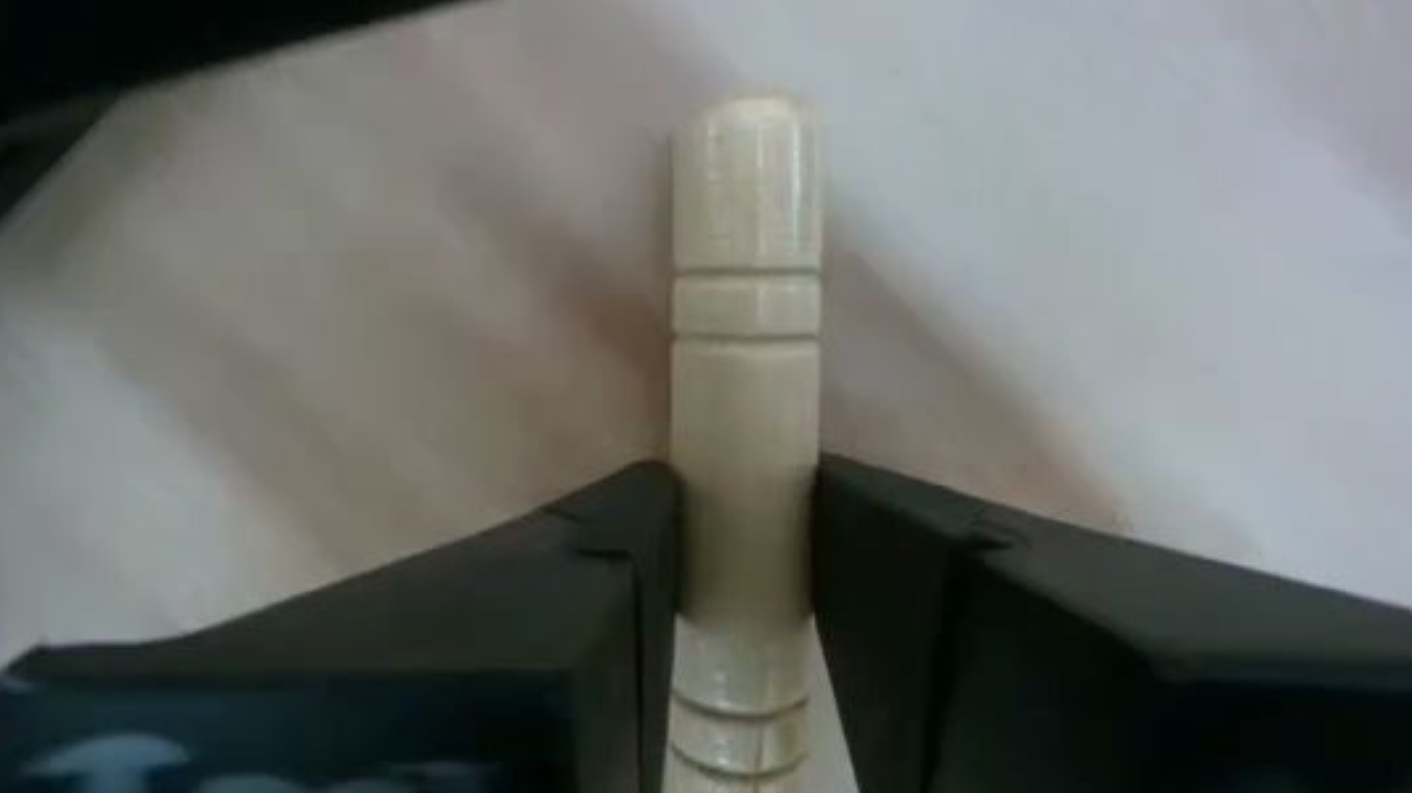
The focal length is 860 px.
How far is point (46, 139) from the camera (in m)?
0.104
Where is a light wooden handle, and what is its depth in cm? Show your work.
Position in the image: (747, 165)
Edge pixels: (669, 460), (813, 462)
Apparent span = sqrt((813 - 669)^2 + (462 - 460)^2) = 144 px
Physical span: about 1.7 cm
Depth = focal length * physical span / apparent span = 860 * 1.7 / 144 = 10.2 cm
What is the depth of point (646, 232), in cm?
11.2
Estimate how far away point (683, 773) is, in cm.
10.5
